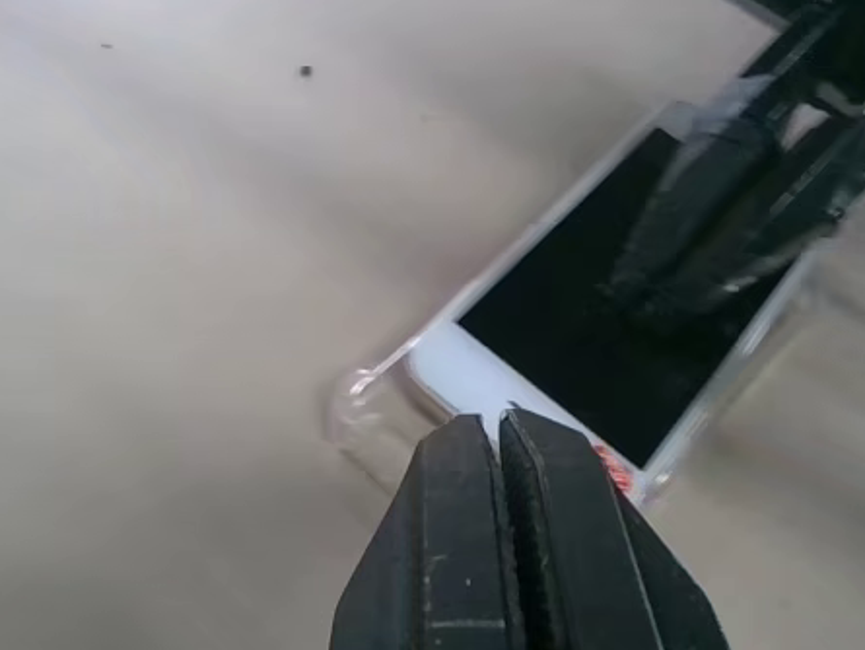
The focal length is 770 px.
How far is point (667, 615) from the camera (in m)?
0.063
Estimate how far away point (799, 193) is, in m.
0.146
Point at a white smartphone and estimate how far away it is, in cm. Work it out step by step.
Pixel: (529, 339)
Edges: (533, 227), (709, 414)
Size in pixels = √((709 − 533)² + (414 − 227)²) = 257 px
True size ≈ 6.0 cm
Depth = focal length × true size / size in pixels = 770 × 6.0 / 257 = 18.0 cm
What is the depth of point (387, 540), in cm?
7.2
